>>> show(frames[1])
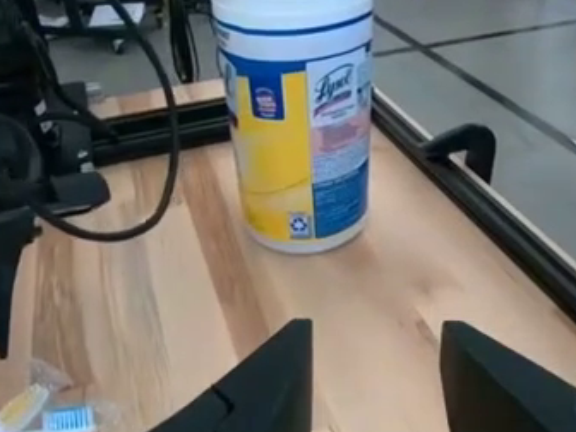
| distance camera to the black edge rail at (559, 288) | 379mm |
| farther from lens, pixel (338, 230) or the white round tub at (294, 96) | pixel (338, 230) |
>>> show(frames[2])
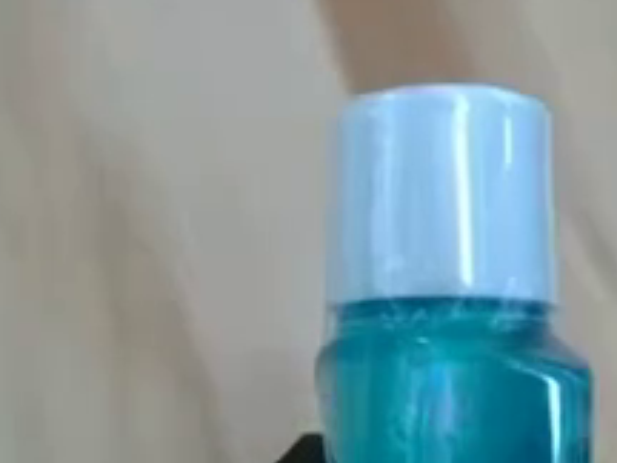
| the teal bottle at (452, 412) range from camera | 83mm |
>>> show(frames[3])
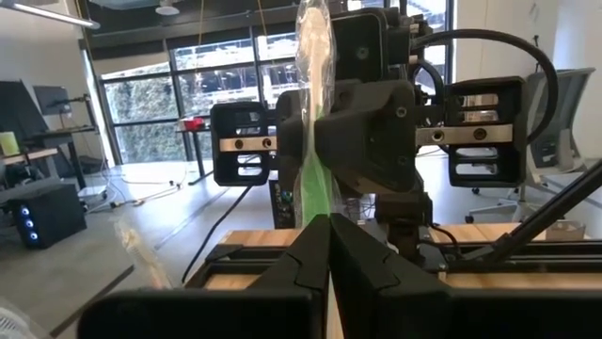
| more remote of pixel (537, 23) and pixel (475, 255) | pixel (537, 23) |
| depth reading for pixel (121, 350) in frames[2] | 171mm |
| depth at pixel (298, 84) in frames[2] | 189mm |
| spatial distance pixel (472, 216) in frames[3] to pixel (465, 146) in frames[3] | 2546mm |
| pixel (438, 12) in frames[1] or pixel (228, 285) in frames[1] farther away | pixel (438, 12) in frames[1] |
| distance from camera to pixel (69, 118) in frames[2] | 183mm |
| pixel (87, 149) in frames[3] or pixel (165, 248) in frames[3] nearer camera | pixel (165, 248) in frames[3] |
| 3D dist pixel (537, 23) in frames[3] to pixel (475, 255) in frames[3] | 4380mm |
